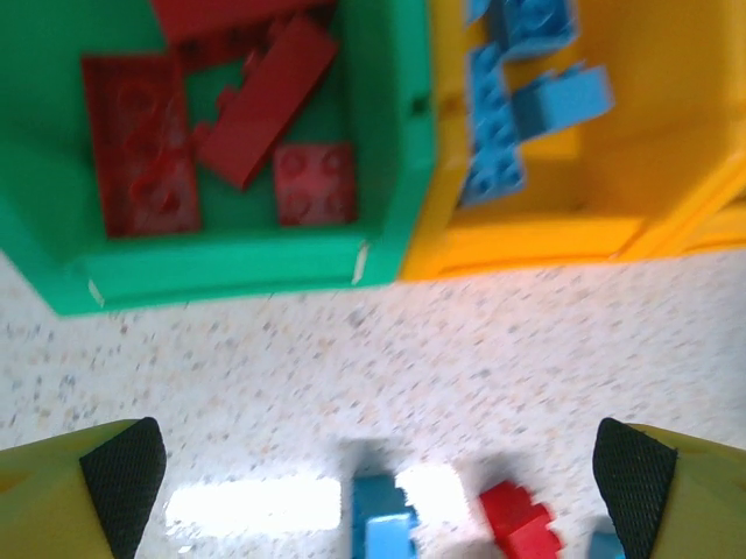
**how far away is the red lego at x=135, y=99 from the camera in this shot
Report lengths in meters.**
0.160 m

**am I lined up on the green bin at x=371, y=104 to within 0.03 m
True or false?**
false

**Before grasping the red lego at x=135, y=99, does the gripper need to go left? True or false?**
true

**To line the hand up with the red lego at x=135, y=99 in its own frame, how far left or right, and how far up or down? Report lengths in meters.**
left 0.087 m and up 0.057 m

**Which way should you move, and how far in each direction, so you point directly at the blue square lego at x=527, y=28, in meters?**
right 0.063 m and up 0.081 m

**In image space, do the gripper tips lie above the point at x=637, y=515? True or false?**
true

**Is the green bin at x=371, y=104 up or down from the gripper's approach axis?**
up

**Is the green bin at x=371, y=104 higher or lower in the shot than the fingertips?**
higher

